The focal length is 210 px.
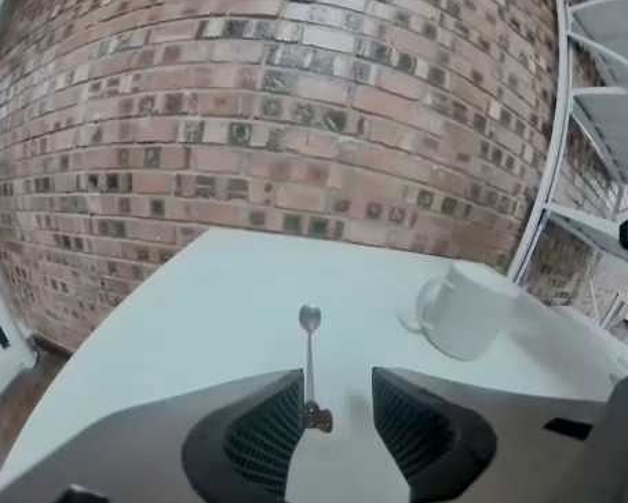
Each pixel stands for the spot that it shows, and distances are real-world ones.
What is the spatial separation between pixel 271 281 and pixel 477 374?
28.4 centimetres

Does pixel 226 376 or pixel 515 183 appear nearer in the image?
pixel 226 376

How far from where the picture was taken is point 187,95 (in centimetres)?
37.2

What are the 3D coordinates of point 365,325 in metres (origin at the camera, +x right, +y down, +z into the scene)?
(0.059, 0.088, 0.229)

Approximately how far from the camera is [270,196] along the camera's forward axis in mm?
465

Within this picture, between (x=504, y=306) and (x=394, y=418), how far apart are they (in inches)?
6.19

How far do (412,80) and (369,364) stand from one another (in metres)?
0.567

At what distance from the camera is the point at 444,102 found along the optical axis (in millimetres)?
387

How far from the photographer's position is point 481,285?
0.495 feet

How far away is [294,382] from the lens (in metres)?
0.096

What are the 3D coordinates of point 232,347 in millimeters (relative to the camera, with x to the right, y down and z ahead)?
(-78, 88, 179)

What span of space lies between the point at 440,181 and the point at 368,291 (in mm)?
373

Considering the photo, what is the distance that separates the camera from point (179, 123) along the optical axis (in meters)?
0.393

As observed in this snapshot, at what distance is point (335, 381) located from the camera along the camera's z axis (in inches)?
6.20

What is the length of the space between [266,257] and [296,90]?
0.352 m

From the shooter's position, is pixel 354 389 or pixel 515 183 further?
pixel 515 183

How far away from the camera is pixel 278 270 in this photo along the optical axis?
33.2cm

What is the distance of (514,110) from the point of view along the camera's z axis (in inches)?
14.81

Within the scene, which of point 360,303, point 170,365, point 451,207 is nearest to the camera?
point 170,365

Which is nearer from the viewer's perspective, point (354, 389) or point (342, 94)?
point (354, 389)

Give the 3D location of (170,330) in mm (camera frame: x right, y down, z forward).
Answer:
(-147, 77, 185)

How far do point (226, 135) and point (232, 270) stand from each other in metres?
0.303

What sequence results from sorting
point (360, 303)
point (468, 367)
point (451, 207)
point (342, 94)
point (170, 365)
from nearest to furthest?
point (170, 365)
point (468, 367)
point (360, 303)
point (342, 94)
point (451, 207)
